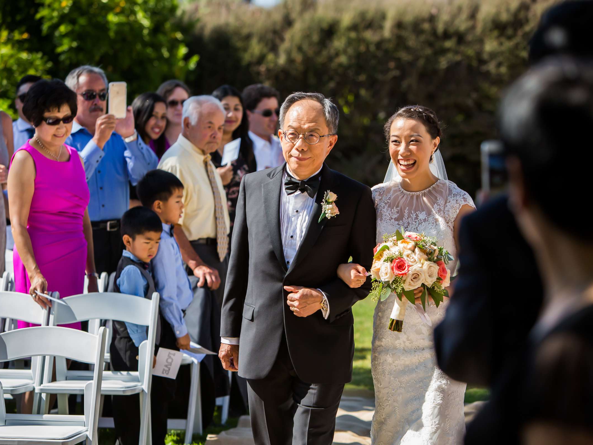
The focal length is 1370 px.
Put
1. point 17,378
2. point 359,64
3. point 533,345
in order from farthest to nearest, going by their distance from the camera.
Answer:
point 359,64 → point 17,378 → point 533,345

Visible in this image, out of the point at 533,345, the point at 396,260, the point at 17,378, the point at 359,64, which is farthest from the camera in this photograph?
the point at 359,64

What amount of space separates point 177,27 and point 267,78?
3.59 meters

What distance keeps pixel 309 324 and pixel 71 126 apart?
365cm

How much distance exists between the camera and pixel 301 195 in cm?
749

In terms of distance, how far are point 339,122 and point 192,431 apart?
1850cm

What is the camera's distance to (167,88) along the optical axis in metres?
14.5

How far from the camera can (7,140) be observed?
11.7 meters

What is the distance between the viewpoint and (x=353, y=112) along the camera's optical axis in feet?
91.9

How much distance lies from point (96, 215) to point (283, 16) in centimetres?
1706

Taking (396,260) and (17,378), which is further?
(17,378)

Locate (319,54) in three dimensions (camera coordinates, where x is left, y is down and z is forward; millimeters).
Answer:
(-456, -3403, 27737)

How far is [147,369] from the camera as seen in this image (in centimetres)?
861

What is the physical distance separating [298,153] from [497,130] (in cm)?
493

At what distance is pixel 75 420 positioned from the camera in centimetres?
799

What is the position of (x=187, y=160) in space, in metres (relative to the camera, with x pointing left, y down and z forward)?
(0.91, -0.51, 11.43)

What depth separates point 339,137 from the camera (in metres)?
28.5

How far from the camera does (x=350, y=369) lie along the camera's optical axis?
25.0 ft

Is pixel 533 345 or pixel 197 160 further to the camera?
pixel 197 160

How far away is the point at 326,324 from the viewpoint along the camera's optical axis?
7.31m

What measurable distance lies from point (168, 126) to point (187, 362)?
4870 mm

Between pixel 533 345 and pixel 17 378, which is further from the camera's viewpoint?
pixel 17 378

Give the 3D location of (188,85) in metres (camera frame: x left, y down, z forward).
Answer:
(2.26, -2.86, 28.66)
